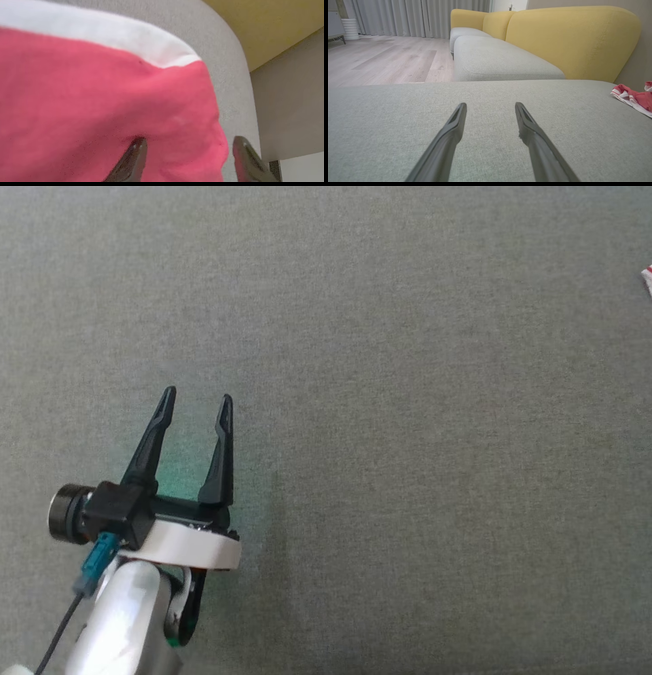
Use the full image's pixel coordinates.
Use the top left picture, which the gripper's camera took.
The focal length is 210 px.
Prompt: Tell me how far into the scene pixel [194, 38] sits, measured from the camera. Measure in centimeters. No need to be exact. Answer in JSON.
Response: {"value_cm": 28}

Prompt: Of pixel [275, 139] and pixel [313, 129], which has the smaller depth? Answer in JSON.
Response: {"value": "pixel [313, 129]"}

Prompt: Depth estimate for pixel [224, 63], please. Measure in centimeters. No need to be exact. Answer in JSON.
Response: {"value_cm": 29}

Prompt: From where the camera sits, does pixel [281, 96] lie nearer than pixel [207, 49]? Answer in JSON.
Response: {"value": false}

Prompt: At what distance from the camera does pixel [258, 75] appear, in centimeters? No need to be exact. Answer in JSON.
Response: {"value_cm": 58}

